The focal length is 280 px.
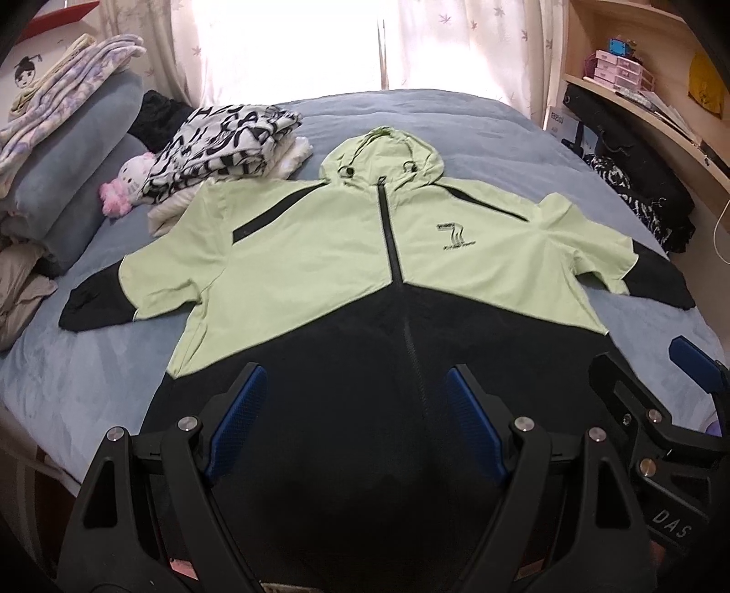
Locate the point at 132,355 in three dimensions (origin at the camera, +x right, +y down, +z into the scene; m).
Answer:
(-0.360, 0.101, 0.325)

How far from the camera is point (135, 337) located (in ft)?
1.142

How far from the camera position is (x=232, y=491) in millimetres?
209

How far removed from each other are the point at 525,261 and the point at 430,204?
0.217 meters

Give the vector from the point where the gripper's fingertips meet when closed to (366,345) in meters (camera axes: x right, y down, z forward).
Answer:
(0.008, 0.029, 0.198)

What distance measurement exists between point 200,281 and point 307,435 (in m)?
0.317

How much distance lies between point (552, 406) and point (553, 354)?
0.074 meters

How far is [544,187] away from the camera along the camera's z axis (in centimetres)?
59.3

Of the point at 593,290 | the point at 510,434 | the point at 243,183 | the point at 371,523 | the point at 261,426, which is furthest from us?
the point at 243,183

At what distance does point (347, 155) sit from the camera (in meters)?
0.666

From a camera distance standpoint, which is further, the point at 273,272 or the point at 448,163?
the point at 448,163

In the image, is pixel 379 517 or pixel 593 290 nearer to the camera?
pixel 379 517

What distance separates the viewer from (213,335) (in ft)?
1.136

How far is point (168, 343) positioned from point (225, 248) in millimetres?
198

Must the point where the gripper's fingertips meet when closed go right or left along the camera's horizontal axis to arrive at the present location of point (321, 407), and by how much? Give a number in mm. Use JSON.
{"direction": "left", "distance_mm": 41}

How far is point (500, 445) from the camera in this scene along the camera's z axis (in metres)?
0.066

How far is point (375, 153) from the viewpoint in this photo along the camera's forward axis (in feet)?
2.198

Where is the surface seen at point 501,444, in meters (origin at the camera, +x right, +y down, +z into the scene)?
(0.042, 0.045, 0.066)

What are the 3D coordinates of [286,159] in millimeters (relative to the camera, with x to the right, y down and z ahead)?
(-178, -318, 604)

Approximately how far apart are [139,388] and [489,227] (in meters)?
0.640

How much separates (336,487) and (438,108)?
136.5 centimetres

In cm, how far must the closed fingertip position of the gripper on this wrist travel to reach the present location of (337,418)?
17.0

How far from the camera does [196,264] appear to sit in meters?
0.450

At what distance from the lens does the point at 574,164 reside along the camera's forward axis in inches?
28.17

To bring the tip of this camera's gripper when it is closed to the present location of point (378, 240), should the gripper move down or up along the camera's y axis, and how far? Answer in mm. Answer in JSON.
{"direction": "up", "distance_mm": 119}

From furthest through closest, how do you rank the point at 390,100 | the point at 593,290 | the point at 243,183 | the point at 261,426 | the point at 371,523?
the point at 390,100, the point at 243,183, the point at 593,290, the point at 261,426, the point at 371,523

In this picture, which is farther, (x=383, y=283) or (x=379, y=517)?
(x=383, y=283)
